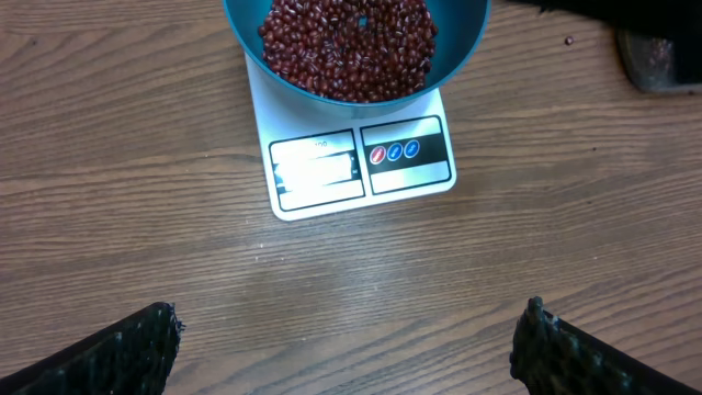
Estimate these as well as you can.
Question: How far should you strafe to line up with the light-blue bowl at (x=459, y=15)? No need to be exact.
Answer: 8 cm to the right

Question: how far to the white scale at (x=342, y=164) from the fingertips
No need to be exact.
Answer: about 20 cm

Question: After going 12 cm forward, am I still short of the light-blue bowl at (x=459, y=15)? True or false?
Answer: true

